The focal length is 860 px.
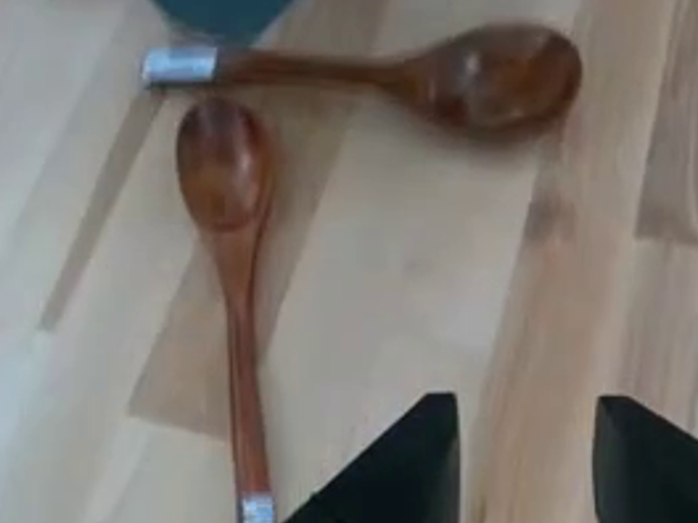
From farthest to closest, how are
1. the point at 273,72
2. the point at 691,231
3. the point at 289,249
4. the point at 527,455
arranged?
the point at 273,72 → the point at 289,249 → the point at 691,231 → the point at 527,455

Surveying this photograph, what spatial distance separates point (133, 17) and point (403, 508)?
0.413 metres

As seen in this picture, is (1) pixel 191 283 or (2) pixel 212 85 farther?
(2) pixel 212 85

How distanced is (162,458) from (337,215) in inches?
4.69

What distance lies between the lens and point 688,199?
1.105 feet

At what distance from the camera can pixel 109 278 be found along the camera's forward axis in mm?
374

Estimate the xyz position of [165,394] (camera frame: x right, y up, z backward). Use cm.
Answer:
(-7.0, -5.2, -34.4)

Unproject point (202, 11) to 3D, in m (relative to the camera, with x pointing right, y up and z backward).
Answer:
(-0.055, 0.096, -0.343)

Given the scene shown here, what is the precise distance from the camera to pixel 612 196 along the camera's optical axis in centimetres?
34.4

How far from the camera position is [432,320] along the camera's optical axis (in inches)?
13.20

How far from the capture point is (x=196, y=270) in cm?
36.7

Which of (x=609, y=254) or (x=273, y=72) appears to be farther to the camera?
(x=273, y=72)

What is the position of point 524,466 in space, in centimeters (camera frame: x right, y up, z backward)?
(6.3, -7.3, -30.2)

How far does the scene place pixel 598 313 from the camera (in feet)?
1.058

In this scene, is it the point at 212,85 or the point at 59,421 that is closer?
the point at 59,421

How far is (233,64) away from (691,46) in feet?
0.676

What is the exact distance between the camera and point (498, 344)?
1.066ft

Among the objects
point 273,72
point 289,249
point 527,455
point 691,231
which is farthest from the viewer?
point 273,72

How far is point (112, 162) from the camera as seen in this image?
403mm

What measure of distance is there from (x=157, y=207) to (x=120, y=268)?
0.031 metres

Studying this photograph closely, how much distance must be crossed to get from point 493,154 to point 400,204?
0.045 m

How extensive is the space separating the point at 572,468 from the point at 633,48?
7.60 inches

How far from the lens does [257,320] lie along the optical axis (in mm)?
351
